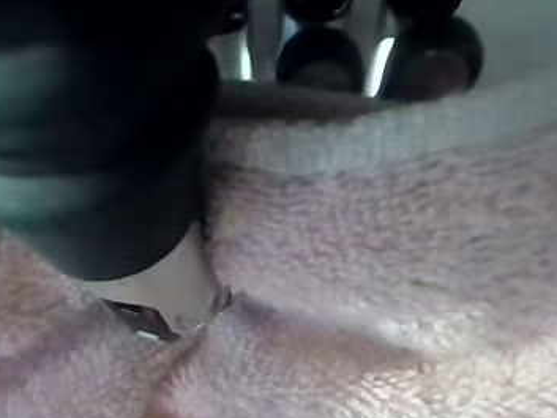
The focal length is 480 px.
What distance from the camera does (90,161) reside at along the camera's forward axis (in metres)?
0.058

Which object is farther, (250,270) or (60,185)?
(250,270)

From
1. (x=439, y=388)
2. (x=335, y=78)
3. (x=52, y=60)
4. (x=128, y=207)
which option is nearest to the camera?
(x=52, y=60)

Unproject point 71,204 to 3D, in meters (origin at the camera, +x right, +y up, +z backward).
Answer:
(-0.028, 0.001, -0.061)

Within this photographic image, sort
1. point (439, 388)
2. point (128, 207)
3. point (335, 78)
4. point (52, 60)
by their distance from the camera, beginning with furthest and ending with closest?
point (335, 78) > point (439, 388) > point (128, 207) > point (52, 60)

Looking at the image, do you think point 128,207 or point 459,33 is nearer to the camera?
point 128,207

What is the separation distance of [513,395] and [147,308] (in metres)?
0.068

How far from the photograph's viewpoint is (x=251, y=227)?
7.7 cm

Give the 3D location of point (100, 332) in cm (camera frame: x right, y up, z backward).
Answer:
(-3.5, -2.4, -8.8)

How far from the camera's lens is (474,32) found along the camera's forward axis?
0.124 m

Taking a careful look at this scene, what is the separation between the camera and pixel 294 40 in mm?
116

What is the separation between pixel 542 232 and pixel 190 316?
0.065m

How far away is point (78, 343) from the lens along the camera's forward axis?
8.7cm

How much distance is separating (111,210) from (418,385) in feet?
0.212

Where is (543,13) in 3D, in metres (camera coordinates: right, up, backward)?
(0.080, 0.059, -0.159)

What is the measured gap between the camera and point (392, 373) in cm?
9.0

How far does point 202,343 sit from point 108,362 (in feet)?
0.063

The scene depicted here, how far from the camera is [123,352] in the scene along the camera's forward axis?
90 mm

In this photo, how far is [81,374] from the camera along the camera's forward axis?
0.289 feet

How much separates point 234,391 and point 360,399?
2.5 cm

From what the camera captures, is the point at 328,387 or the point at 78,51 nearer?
the point at 78,51

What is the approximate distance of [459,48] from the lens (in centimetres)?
11.9
